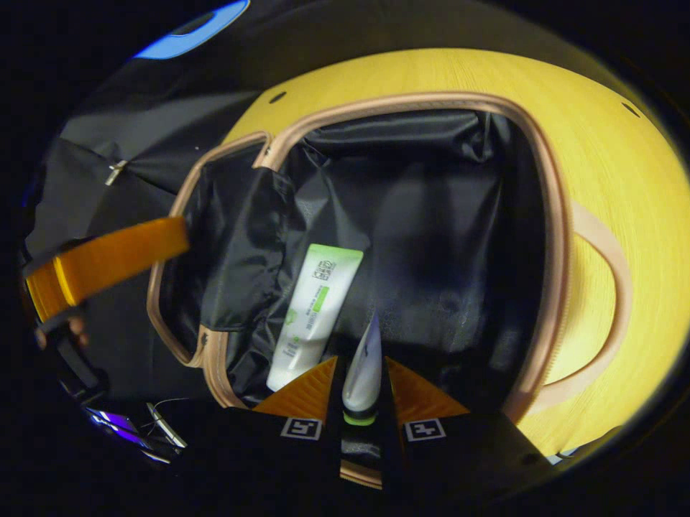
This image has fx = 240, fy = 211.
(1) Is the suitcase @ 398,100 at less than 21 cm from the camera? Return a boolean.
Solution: true
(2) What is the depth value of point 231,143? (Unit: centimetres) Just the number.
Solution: 27
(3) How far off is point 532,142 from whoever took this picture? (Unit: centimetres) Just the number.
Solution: 9
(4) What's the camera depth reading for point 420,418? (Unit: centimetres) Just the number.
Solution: 6
